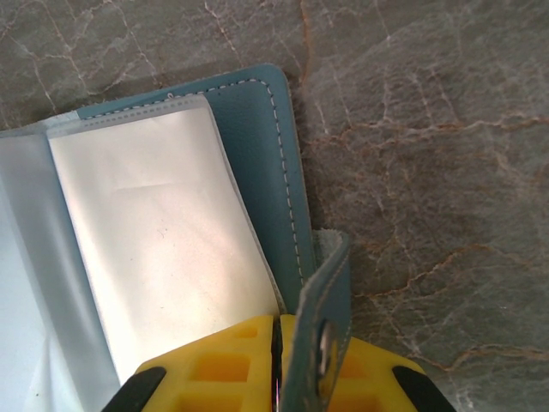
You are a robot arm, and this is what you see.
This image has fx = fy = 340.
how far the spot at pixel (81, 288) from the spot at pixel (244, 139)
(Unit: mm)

73 mm.

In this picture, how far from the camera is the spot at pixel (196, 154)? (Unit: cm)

8.4 cm.

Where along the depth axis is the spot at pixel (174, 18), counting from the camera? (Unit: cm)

8.6 cm.

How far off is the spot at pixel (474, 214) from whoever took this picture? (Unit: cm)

7.5 cm.

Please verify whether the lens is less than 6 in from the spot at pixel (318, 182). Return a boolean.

True

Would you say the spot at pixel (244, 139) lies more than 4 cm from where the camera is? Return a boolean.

True

